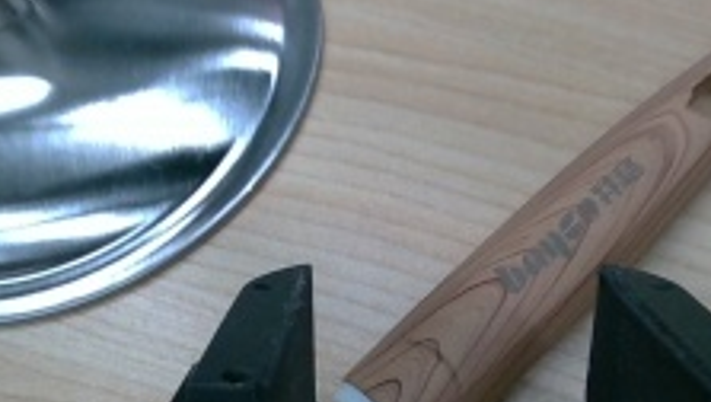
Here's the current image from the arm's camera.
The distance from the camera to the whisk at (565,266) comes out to 13 cm.
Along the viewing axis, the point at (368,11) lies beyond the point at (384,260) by 4 cm.
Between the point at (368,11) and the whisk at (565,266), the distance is 9 cm.
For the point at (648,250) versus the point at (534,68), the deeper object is the point at (534,68).
